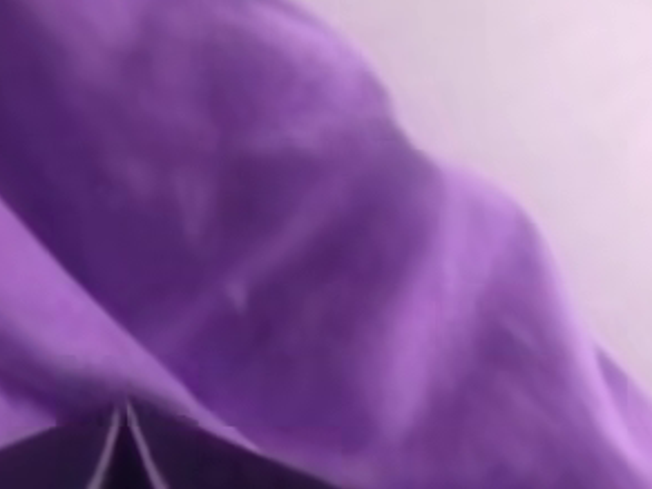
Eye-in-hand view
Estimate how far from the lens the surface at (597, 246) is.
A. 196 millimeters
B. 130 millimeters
A
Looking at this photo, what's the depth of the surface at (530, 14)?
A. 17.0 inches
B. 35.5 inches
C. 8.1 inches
C
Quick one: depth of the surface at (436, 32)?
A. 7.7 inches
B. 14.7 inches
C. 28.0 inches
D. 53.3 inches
A
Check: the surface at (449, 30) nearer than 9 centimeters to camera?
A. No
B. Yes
A
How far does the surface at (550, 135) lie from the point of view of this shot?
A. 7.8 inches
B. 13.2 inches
A
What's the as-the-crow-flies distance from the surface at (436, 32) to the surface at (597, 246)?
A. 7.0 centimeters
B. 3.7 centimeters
A
